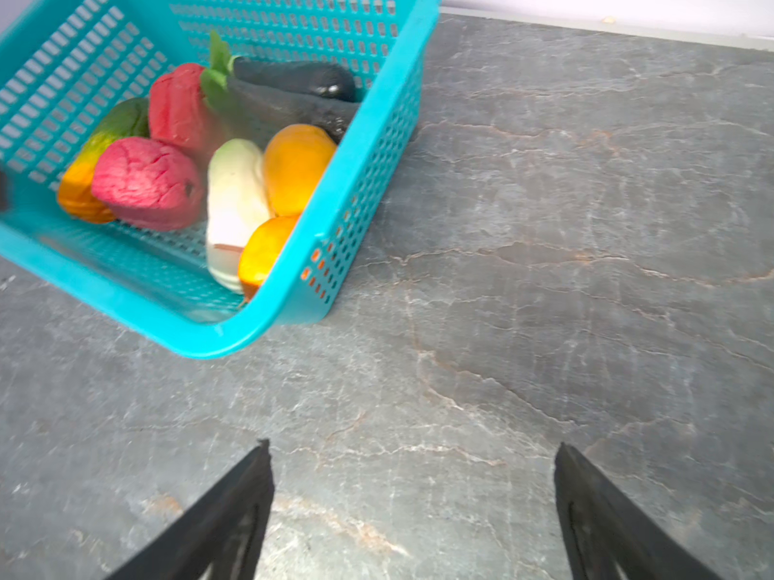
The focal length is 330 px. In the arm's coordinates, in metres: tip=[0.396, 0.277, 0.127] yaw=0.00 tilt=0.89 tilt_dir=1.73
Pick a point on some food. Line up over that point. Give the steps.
Food: pixel (147, 184)
Going straight down, the gripper lands at: (445, 446)
Gap right in the picture ≈ -0.209 m
Gap up in the picture ≈ 0.168 m
Picture right, in the arm's axes = (cos(yaw), sin(yaw)) = (cos(0.00), sin(0.00)) = (1.000, 0.000)
Picture up, in the arm's axes = (-sin(yaw), cos(yaw)) = (0.000, 1.000)
Move = gap right · picture right + gap up · picture up = -0.209 · (1.000, 0.000) + 0.168 · (0.000, 1.000) = (-0.209, 0.168) m
New position = tip + move = (0.396, 0.277) + (-0.209, 0.168) = (0.187, 0.445) m
Distance to move = √((-0.209)² + 0.168²) = 0.268 m
Lined up already (within 0.02 m)? 0.268 ≥ 0.02, so no
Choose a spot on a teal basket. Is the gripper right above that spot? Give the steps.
Teal basket: pixel (80, 57)
Going straight down, the gripper lands at: (445, 446)
Gap right in the picture ≈ -0.273 m
Gap up in the picture ≈ 0.270 m
Picture right, in the arm's axes = (cos(yaw), sin(yaw)) = (cos(0.00), sin(0.00)) = (1.000, 0.000)
Picture up, in the arm's axes = (-sin(yaw), cos(yaw)) = (0.000, 1.000)
Move = gap right · picture right + gap up · picture up = -0.273 · (1.000, 0.000) + 0.270 · (0.000, 1.000) = (-0.273, 0.270) m
New position = tip + move = (0.396, 0.277) + (-0.273, 0.270) = (0.123, 0.547) m
Distance to move = √((-0.273)² + 0.270²) = 0.384 m
Lined up (within 0.02 m)? 0.384 ≥ 0.02, so no
